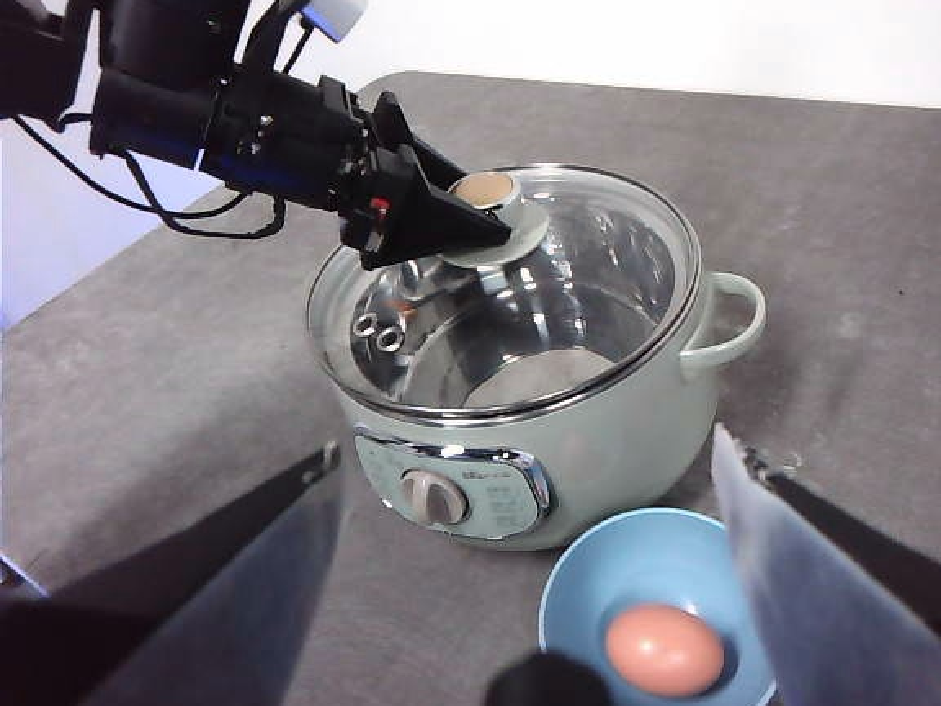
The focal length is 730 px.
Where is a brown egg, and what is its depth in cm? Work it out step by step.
Position in the image: (662, 647)
Edges: (607, 636), (723, 665)
Size in the image = sqrt((723 - 607)**2 + (665 - 636)**2) = 120 px
Actual size ~ 5.7 cm
Distance = focal length * actual size / size in the image = 730 * 5.7 / 120 = 34.7 cm
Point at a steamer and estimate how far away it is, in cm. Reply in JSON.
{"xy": [654, 406], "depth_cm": 38.9}
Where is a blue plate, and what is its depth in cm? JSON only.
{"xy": [572, 602], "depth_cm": 38.7}
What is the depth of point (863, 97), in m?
0.763
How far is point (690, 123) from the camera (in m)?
0.800
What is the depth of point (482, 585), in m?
0.442
